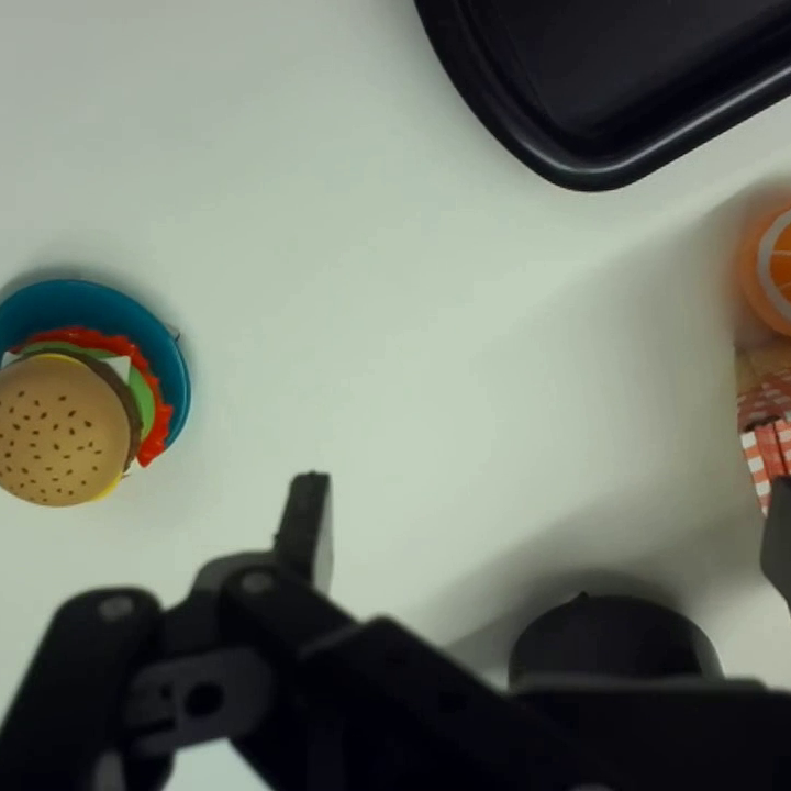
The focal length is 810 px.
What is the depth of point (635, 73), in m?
0.321
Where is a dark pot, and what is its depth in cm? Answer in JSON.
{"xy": [611, 641], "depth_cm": 38.4}
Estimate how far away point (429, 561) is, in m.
0.427
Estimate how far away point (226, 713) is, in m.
0.116
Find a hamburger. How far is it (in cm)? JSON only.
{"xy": [51, 429], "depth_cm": 32.7}
